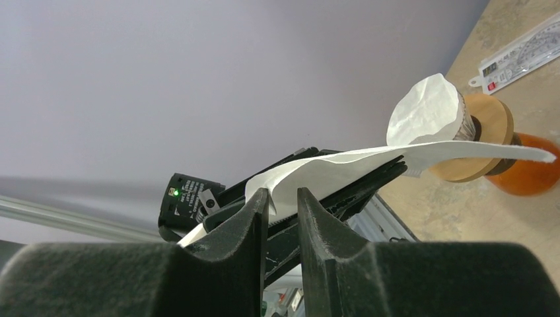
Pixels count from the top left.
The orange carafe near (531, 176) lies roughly 401 millimetres from the fingertips.
